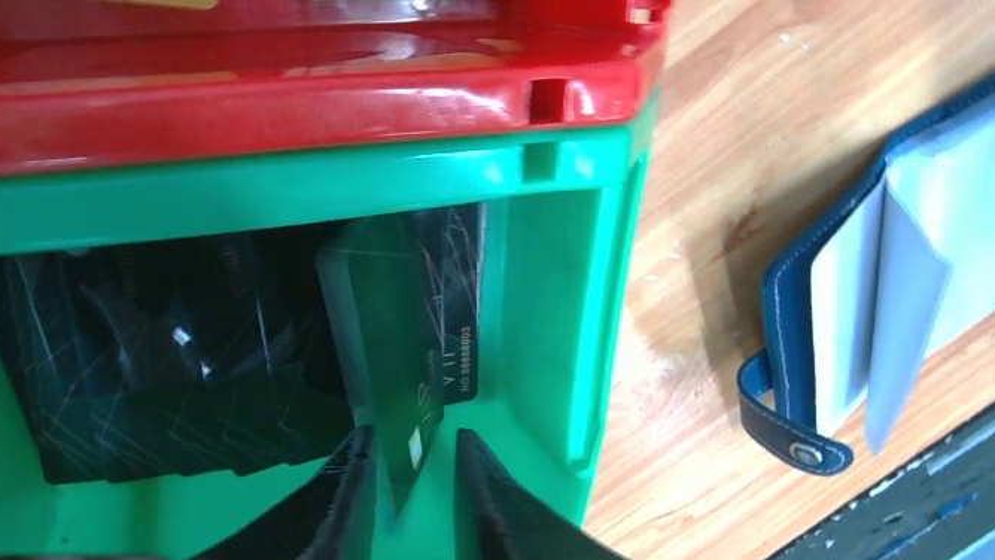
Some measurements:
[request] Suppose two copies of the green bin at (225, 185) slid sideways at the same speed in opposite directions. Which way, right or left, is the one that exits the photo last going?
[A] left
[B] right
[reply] B
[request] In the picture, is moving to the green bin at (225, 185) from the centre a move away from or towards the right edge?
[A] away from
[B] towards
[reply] A
